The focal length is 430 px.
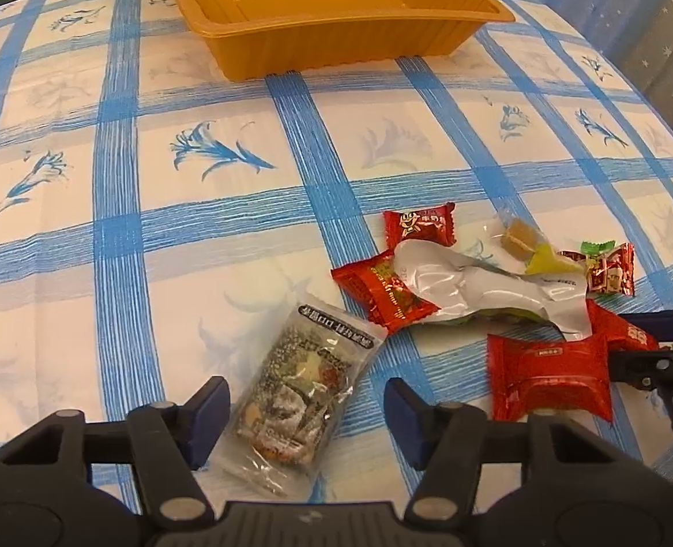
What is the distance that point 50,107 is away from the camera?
0.245 meters

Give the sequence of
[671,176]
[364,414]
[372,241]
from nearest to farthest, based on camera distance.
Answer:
[364,414] < [372,241] < [671,176]

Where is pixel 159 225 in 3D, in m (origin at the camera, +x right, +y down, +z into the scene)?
(-0.094, -0.026, 0.214)

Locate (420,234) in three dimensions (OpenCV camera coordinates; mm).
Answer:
(44, -20, 222)

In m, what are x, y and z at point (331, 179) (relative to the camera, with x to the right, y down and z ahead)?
(-0.003, -0.055, 0.249)

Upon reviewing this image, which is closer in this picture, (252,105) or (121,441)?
(121,441)

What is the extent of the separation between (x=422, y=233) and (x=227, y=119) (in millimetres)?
145

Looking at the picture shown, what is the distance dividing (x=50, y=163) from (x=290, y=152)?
0.155 m

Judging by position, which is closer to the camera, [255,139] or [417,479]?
[417,479]

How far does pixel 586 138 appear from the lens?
33.2 cm

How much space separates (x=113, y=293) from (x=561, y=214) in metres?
0.285

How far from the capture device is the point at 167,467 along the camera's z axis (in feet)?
0.225

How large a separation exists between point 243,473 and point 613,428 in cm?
20.2

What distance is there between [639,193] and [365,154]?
10.08 inches

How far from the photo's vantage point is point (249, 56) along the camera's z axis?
257 mm

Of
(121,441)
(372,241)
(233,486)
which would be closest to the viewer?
(121,441)

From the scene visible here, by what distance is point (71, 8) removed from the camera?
317mm

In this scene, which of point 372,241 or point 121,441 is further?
point 372,241

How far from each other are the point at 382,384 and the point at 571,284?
0.389 ft

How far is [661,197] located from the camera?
31.7 cm

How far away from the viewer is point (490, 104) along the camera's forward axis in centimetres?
32.3

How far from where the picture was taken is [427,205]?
252mm

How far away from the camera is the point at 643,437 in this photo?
19.7 centimetres
